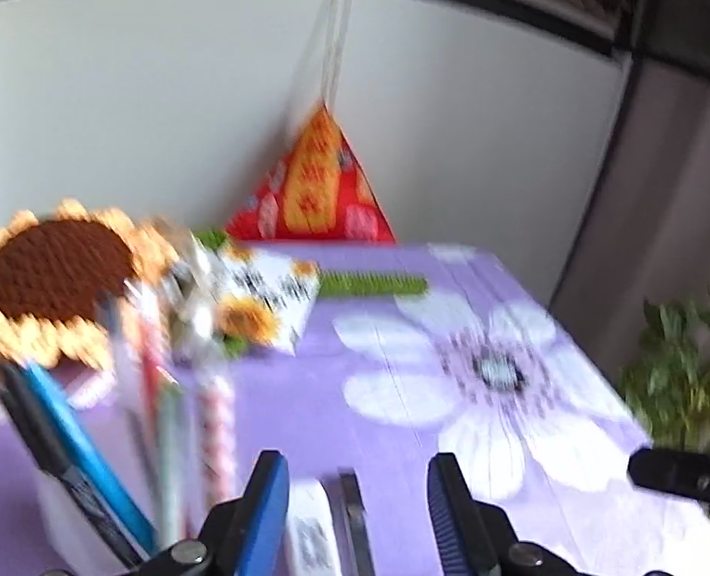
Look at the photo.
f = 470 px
Query: Depth estimate for the blue marker at x=81, y=453, please. In meters, please. Number only.
Result: 0.136
Query: How far into the scene is the spot at x=397, y=203, counting from the camera in meters? Number only.
Result: 0.737
Query: whether the spot at x=262, y=241 is farther from the viewer than the spot at x=360, y=329
Return a boolean.
Result: true
Query: Given the spot at x=283, y=372 and the spot at x=686, y=384, return the one farther from the camera.
Result: spot at x=686, y=384
